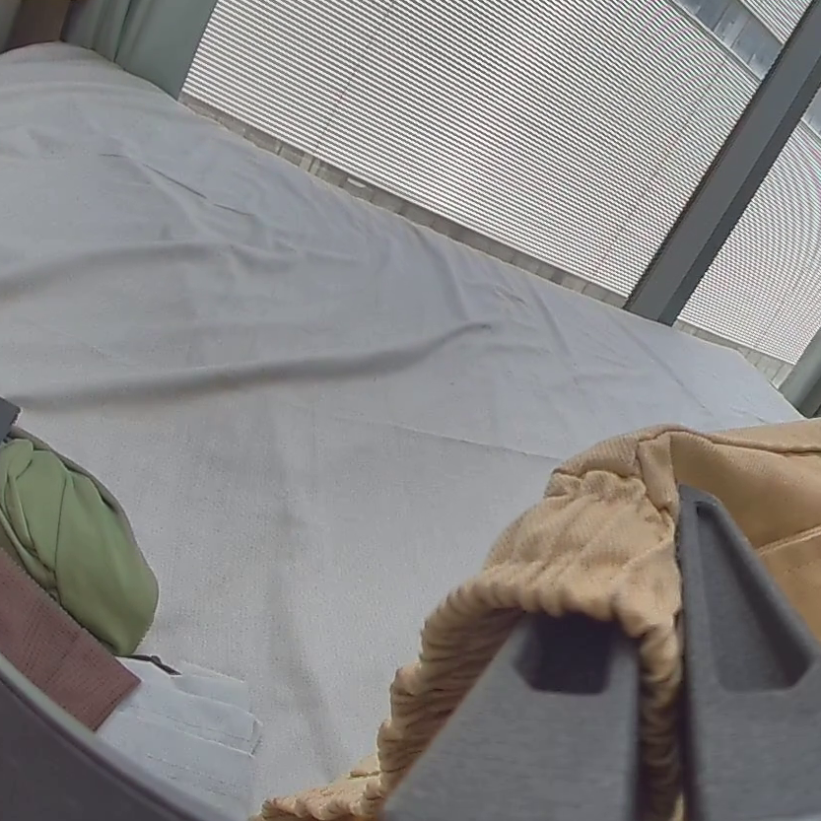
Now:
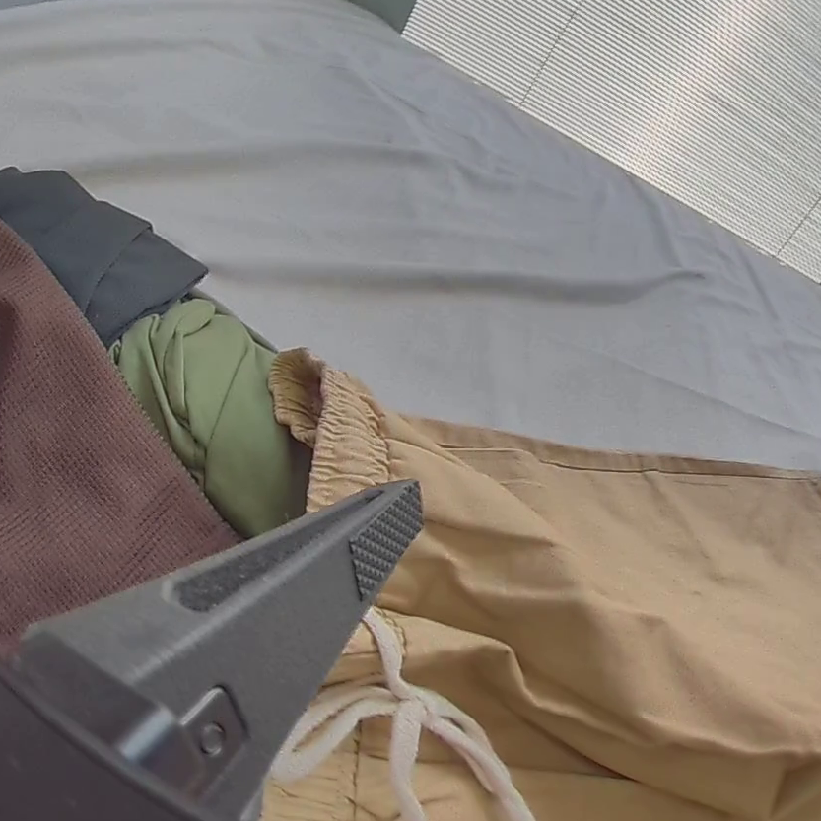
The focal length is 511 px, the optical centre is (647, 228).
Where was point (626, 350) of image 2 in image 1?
[413, 410]
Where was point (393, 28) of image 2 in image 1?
[169, 91]
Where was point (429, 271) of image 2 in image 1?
[214, 368]
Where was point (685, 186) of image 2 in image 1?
[488, 216]
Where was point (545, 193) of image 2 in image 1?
[332, 256]
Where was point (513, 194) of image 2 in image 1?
[297, 265]
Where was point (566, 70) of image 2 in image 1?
[357, 112]
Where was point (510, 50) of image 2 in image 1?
[298, 97]
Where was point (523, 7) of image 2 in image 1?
[309, 51]
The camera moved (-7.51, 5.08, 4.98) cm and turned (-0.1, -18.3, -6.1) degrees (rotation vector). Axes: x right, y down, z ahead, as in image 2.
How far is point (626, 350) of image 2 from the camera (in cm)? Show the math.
Match in image 1: (413, 410)
Lens distortion: too large to triangulate
Depth: about 49.1 cm
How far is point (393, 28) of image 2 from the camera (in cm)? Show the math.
Match in image 1: (169, 91)
Lens distortion: too large to triangulate
Depth: about 95.2 cm
